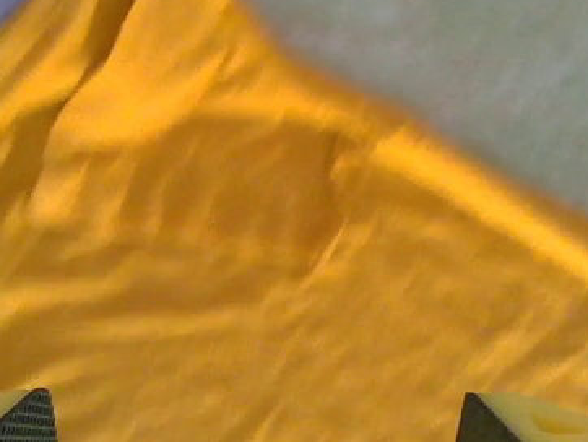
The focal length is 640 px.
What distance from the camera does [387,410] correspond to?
0.391m

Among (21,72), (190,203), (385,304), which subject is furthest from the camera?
(385,304)

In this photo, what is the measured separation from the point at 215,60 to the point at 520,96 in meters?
0.206

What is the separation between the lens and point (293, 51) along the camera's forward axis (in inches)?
13.73

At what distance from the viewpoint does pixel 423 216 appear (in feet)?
1.276

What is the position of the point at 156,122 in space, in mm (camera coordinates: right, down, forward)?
(-69, -49, 314)

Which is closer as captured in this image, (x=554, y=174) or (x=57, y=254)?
(x=57, y=254)

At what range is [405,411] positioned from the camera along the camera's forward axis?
39.6 centimetres

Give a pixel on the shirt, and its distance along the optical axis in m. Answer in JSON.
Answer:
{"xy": [215, 281], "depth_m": 0.342}

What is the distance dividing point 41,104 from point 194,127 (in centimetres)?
8.1

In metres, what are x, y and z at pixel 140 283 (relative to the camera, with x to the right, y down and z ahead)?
(-0.079, 0.032, 0.326)

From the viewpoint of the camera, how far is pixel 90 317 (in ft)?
1.041

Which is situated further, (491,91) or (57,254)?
(491,91)

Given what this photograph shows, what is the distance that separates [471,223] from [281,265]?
5.02 inches

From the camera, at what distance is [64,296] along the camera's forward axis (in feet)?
1.019

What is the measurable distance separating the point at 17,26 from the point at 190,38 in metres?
0.081

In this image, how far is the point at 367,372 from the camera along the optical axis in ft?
1.259

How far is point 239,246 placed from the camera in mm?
346
